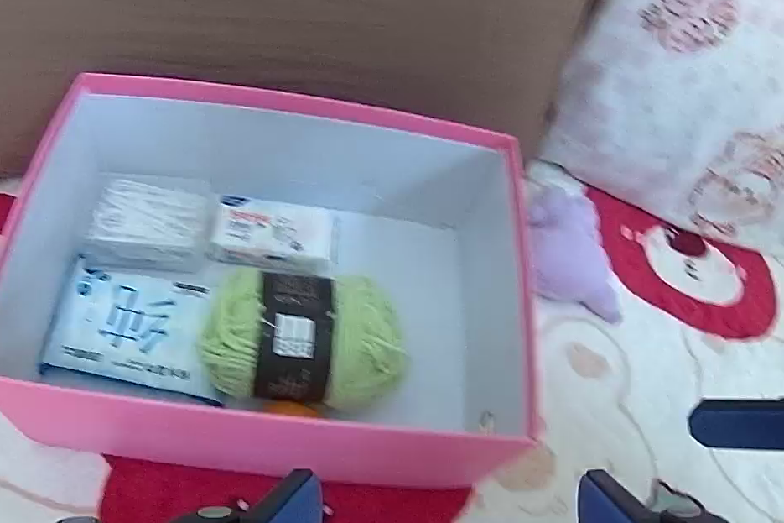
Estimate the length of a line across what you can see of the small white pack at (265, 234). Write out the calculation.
Actual span ≈ 8.1 cm
Opposite edges: (214, 228), (332, 244)
Span in the image = √((332 - 214)² + (244 - 228)²) = 119 px
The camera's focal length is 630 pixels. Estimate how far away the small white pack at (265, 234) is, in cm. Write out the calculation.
Distance from the camera = focal length × actual span / span in the image = 630 × 8.1 / 119 = 42.9 cm
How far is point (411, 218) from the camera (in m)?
0.47
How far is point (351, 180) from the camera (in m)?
0.42
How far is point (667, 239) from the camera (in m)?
0.56
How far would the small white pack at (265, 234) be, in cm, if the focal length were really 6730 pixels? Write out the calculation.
Distance from the camera = focal length × actual span / span in the image = 6730 × 8.1 / 119 = 458.1 cm
